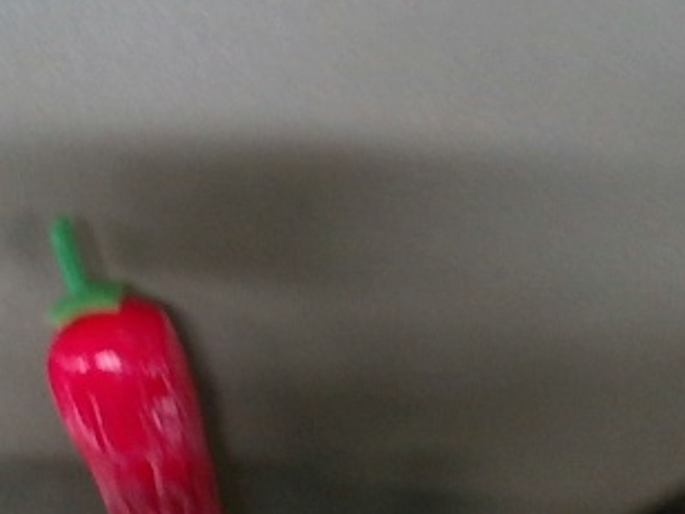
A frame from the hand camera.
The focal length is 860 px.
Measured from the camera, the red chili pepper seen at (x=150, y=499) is 8 inches away.
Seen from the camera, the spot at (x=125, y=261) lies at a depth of 8 inches.
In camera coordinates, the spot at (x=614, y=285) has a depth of 9 inches.
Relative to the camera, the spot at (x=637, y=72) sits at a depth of 8 inches.
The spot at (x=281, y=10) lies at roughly 7 inches from the camera.
